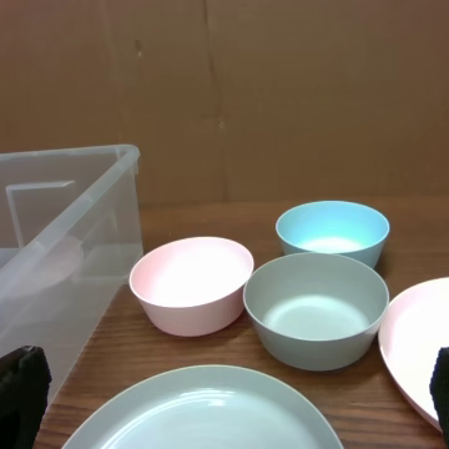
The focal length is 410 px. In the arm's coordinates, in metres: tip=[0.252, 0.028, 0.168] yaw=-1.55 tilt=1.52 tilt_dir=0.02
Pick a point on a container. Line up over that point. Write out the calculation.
Container: at (53, 237)
Spot straight below the gripper: below the image
Gap right in the image ≈ -0.139 m
Gap up in the image ≈ 0.186 m
Image right, in the arm's axes = (cos(yaw), sin(yaw)) = (cos(-1.55), sin(-1.55)) = (0.021, -1.000)
Image up, in the arm's axes = (-sin(yaw), cos(yaw)) = (1.000, 0.021)
Move = gap right × image right + gap up × image up = -0.139 × (0.021, -1.000) + 0.186 × (1.000, 0.021) = (0.183, 0.143) m
Goal = tip + move = (0.252, 0.028) + (0.183, 0.143) = (0.435, 0.171) m
Distance to move = √(0.183² + 0.143²) = 0.232 m
Lined up to begin with (within 0.02 m)? 0.232 ≥ 0.02, so no
